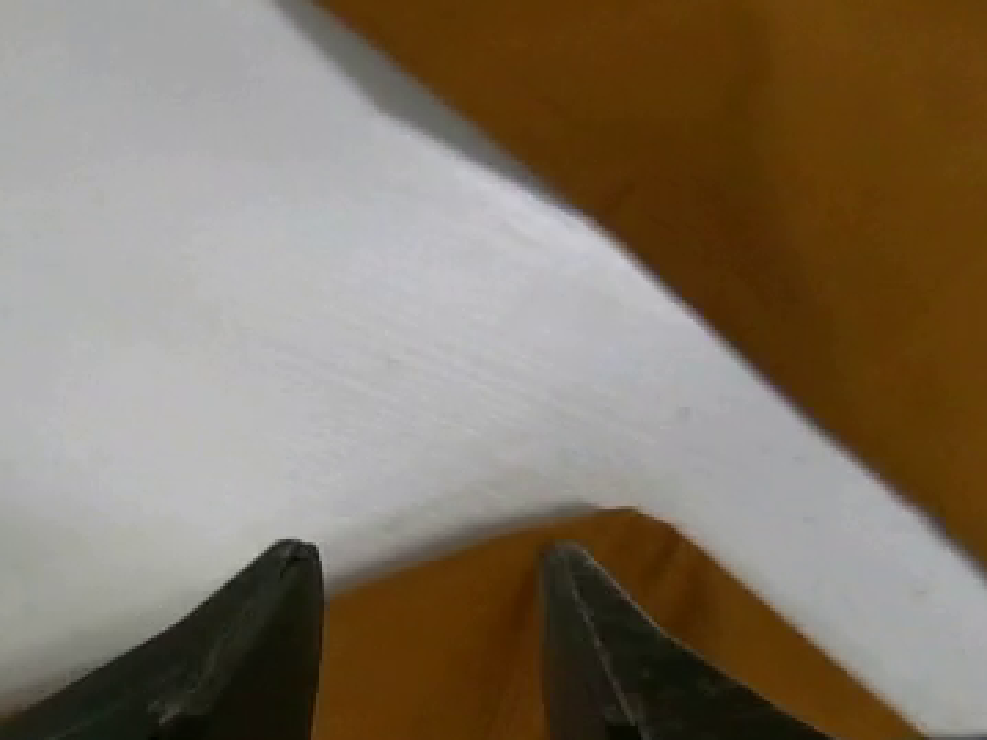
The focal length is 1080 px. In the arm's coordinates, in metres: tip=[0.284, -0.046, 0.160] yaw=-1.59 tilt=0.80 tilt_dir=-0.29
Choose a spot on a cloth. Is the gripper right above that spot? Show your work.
Cloth: pixel (892, 50)
Where the gripper would land: (303, 436)
Gap right in the picture ≈ 0.171 m
Gap up in the picture ≈ 0.108 m
Picture right, in the arm's axes = (cos(yaw), sin(yaw)) = (cos(-1.59), sin(-1.59)) = (-0.019, -1.000)
Picture up, in the arm's axes = (-sin(yaw), cos(yaw)) = (1.000, -0.019)
Move = gap right * picture right + gap up * picture up = 0.171 * (-0.019, -1.000) + 0.108 * (1.000, -0.019) = (0.105, -0.173) m
Goal = tip + move = (0.284, -0.046) + (0.105, -0.173) = (0.389, -0.219) m
Distance to move = sqrt(0.105^2 + (-0.173)^2) = 0.202 m
Lined up (within 0.02 m)? 0.202 >= 0.02, so no
